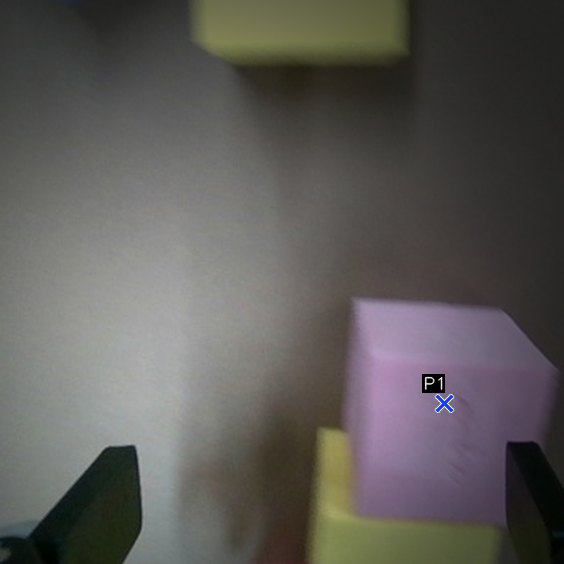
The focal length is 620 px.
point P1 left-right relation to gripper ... right
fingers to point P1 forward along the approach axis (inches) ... 0.9
